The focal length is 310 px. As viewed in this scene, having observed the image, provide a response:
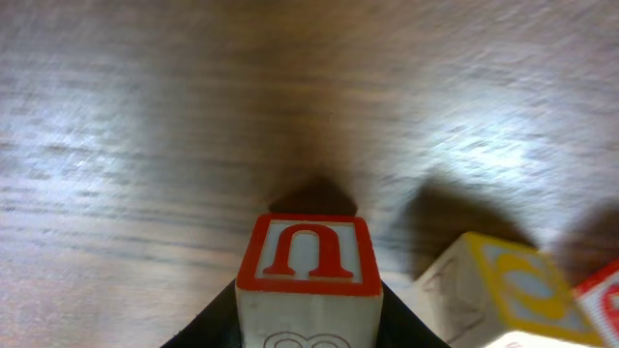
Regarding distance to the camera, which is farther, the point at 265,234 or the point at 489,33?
the point at 265,234

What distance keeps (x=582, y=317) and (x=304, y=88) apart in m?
0.089

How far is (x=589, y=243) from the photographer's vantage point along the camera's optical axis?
0.094 metres

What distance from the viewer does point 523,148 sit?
2.90 inches

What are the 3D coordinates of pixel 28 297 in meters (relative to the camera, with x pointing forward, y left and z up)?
(0.127, 0.114, -0.051)

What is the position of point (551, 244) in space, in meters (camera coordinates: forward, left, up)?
(0.094, -0.075, -0.022)

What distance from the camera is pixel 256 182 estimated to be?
0.084m

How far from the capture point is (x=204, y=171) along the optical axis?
0.082 meters

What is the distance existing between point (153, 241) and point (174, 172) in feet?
0.107

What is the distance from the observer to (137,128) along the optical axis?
74 mm

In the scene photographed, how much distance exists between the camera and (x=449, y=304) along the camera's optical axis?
3.62 inches

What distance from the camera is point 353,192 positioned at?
0.277 ft

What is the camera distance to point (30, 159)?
82 millimetres

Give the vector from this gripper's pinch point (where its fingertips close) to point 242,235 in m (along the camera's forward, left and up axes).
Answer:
(0.003, 0.020, 0.015)

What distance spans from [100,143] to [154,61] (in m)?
0.029

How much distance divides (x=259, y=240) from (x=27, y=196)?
71 mm

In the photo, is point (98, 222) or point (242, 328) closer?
point (242, 328)

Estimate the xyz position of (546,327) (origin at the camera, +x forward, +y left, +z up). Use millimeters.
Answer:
(73, -57, -36)

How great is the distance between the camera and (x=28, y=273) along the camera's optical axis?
0.381 ft

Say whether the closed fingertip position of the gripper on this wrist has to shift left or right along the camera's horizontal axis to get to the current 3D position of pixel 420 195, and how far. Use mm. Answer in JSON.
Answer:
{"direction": "right", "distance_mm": 31}

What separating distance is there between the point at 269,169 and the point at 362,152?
0.024 meters

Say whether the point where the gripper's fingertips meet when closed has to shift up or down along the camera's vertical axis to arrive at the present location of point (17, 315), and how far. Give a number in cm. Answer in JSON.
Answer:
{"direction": "down", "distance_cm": 2.8}

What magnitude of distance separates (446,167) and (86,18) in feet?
0.276

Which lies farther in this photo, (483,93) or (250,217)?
(250,217)

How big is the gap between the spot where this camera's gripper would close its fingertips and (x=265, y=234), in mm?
25
